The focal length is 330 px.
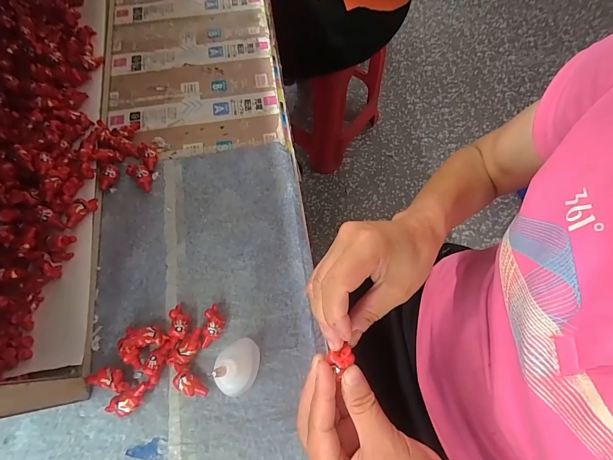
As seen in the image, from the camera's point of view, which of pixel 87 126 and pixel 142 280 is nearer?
pixel 142 280

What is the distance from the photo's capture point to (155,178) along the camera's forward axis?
0.372 meters

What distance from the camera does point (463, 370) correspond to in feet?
1.079

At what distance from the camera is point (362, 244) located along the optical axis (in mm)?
230

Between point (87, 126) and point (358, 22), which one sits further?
point (358, 22)

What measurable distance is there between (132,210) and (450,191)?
340mm

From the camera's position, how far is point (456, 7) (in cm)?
147.1

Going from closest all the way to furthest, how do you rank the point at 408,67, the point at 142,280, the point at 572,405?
the point at 572,405 < the point at 142,280 < the point at 408,67

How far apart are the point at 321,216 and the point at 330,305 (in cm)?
91.6

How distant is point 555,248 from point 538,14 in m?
1.808

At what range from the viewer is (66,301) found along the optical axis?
12.42 inches

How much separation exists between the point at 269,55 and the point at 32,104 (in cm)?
27.9

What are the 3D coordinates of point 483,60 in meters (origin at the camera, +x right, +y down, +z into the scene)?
(0.741, -0.709, 1.367)

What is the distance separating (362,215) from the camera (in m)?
1.134

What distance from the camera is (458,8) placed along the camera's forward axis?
147.0cm

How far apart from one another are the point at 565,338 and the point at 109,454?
0.364 meters

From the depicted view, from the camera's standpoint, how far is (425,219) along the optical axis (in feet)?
0.917

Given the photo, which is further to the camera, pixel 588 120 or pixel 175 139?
pixel 175 139

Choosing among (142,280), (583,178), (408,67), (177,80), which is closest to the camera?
(583,178)

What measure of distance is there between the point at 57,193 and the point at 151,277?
12.9 centimetres

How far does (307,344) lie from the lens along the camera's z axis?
1.016 feet

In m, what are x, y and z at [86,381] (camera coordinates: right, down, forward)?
(-0.196, 0.135, 0.291)

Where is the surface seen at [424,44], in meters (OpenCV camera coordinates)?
(0.507, -0.800, 1.404)
